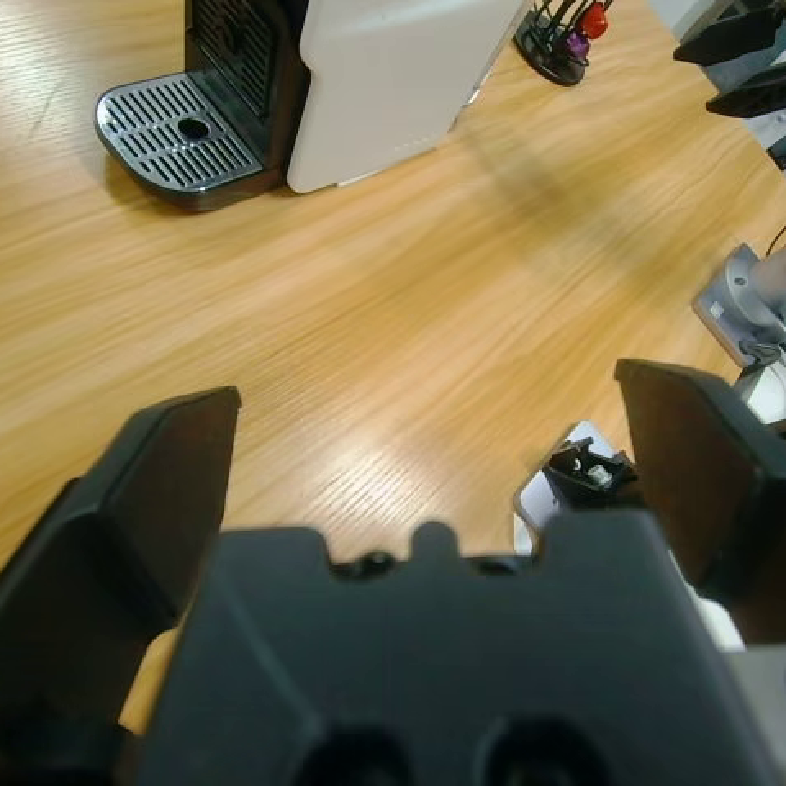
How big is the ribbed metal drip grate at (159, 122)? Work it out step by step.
Physical span ≈ 8.1 cm
Edges: (128, 85), (212, 186)
Span in the image = sqrt((212 - 128)^2 + (186 - 85)^2) = 131 px
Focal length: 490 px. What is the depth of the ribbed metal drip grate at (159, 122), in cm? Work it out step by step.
Distance = focal length * physical span / span in the image = 490 * 8.1 / 131 = 30.3 cm
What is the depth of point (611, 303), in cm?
48.5
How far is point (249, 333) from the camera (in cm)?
30.7
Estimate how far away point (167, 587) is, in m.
0.085
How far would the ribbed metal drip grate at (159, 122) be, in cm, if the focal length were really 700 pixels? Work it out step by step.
Distance = focal length * physical span / span in the image = 700 * 8.1 / 131 = 43.3 cm
